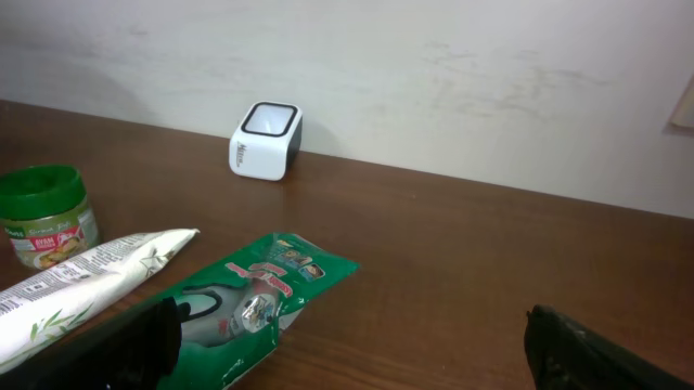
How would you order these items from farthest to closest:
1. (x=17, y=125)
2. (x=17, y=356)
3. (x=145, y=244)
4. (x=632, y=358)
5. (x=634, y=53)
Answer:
(x=17, y=125) → (x=634, y=53) → (x=145, y=244) → (x=17, y=356) → (x=632, y=358)

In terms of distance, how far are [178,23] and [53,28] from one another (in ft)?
0.91

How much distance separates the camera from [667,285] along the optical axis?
16.19 inches

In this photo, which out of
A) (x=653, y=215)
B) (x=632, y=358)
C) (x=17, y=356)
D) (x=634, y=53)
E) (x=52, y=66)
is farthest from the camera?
(x=52, y=66)

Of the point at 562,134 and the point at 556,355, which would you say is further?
the point at 562,134

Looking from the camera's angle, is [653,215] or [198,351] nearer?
[198,351]

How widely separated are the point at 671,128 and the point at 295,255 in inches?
22.63

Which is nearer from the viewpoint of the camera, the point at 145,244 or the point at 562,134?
the point at 145,244

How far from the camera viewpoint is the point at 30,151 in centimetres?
56.6

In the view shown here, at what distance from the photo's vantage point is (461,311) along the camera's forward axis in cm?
34.4

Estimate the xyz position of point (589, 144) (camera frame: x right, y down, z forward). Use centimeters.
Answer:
(38.3, -7.7, 54.4)

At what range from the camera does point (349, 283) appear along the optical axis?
0.36 metres

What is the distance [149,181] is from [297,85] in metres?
0.28

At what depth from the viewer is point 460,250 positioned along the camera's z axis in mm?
433

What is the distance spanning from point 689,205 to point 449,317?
1.674ft

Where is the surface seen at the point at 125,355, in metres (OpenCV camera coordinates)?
(-0.048, 0.036, 0.077)

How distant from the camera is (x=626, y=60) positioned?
481 millimetres

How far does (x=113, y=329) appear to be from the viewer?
0.07 m

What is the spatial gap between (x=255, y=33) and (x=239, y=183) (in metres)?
0.26

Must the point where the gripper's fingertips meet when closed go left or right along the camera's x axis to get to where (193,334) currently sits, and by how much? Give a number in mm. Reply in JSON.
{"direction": "left", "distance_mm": 114}

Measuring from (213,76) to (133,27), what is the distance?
168mm

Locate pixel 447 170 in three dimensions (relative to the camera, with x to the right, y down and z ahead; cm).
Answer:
(18.2, -4.1, 61.8)

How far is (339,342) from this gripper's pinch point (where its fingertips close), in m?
0.22

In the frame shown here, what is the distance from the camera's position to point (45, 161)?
53.7 centimetres

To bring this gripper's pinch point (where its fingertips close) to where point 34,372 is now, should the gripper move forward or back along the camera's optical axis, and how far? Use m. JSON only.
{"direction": "back", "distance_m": 0.035}

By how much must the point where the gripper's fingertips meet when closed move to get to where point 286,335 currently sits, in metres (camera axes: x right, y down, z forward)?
(-0.049, 0.086, 0.205)

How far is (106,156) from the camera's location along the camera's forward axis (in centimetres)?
57.2
